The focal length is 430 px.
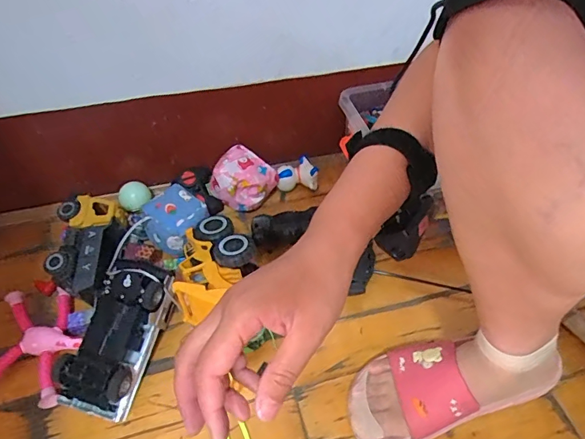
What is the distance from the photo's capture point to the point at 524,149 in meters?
0.180

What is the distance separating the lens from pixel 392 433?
18.58 inches

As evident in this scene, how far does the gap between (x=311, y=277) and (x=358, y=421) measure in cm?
28.4

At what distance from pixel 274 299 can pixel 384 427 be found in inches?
11.81

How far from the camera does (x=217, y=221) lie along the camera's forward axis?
0.606 meters

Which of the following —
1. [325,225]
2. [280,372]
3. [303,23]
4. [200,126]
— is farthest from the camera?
[200,126]

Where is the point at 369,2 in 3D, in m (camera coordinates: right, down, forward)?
(0.106, -0.297, 0.598)

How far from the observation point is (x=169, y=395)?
52.4 cm

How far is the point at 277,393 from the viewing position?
263 mm

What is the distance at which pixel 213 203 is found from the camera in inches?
27.77

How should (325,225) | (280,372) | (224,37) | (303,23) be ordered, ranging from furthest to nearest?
(303,23), (224,37), (325,225), (280,372)

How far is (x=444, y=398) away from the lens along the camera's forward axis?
17.79 inches

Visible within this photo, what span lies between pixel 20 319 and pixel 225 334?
1.494 feet

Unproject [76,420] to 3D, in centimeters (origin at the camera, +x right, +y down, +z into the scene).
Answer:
(-25.4, 23.6, 50.7)

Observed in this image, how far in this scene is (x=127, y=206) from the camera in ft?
2.391

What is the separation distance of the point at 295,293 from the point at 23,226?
641 mm

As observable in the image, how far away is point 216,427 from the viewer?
10.17 inches

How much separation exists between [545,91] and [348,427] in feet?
1.471

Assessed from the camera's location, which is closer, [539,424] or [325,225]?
[325,225]

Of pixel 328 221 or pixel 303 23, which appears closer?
pixel 328 221

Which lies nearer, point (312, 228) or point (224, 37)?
point (312, 228)

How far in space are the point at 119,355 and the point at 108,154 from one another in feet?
1.062

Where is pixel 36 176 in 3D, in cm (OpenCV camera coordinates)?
(-40.4, -6.8, 68.6)
